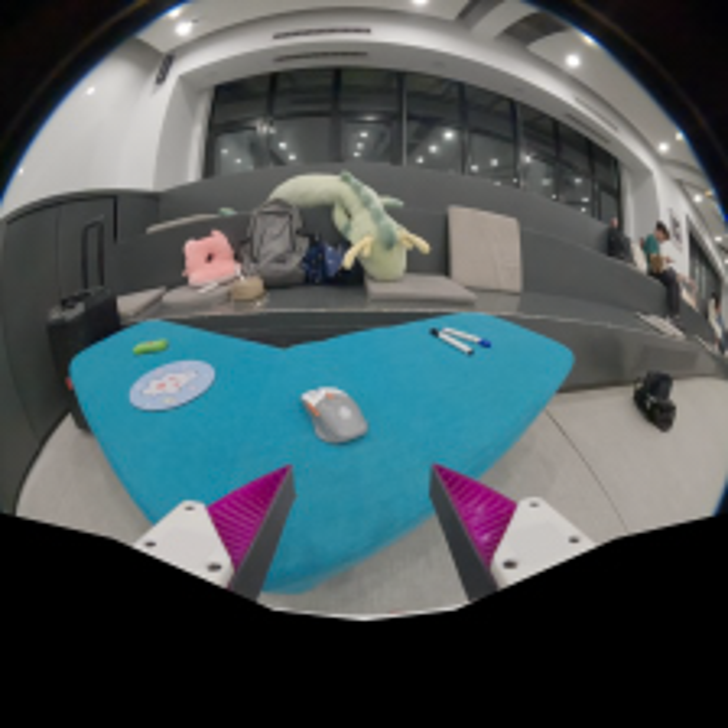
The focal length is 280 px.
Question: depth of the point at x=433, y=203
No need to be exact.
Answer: Approximately 181 cm.

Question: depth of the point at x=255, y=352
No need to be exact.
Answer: Approximately 63 cm.

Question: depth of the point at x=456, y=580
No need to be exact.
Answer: Approximately 50 cm.

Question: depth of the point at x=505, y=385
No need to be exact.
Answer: Approximately 53 cm.

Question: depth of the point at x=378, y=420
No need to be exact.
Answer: Approximately 42 cm.

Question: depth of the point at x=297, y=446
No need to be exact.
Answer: Approximately 36 cm.

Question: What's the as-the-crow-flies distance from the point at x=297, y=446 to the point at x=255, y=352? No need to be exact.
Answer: Approximately 34 cm.

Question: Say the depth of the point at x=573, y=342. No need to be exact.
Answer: Approximately 109 cm.

